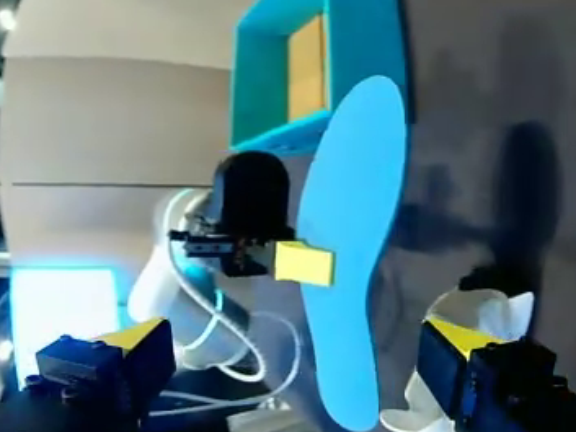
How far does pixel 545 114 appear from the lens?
0.275 meters

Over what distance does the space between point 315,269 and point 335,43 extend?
303 mm

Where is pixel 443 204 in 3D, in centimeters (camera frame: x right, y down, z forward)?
(20.0, -1.3, 41.2)

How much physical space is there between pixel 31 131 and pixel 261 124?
145.4 cm

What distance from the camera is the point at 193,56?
166.2 cm

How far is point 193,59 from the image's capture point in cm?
166.0

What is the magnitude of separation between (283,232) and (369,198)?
0.135 meters

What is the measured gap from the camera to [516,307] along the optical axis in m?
0.291

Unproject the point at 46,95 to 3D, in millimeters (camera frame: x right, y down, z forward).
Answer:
(-1252, -601, 1372)

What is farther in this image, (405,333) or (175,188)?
(175,188)

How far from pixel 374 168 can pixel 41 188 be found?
1.893 meters

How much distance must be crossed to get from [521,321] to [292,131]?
0.393 m

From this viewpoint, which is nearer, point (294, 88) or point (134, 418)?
point (134, 418)

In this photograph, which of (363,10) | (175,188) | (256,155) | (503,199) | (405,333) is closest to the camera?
(256,155)

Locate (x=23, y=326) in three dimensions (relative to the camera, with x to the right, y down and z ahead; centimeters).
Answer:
(-140.2, 60.7, 135.8)

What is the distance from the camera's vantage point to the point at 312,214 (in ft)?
0.785

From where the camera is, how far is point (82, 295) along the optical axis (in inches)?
62.43

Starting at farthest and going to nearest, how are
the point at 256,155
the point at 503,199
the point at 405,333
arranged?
1. the point at 405,333
2. the point at 503,199
3. the point at 256,155

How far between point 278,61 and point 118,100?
3.959 feet

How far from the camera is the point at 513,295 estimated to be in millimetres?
320

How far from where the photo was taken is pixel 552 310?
273 millimetres

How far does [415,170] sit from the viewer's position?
0.453 m
